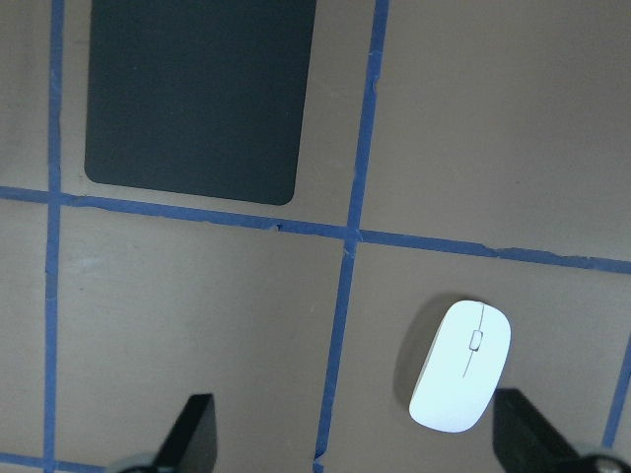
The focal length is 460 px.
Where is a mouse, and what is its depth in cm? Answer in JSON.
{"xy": [460, 371], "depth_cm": 35.6}
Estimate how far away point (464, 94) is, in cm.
34.1
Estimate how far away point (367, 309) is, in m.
0.374
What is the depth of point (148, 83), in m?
0.345
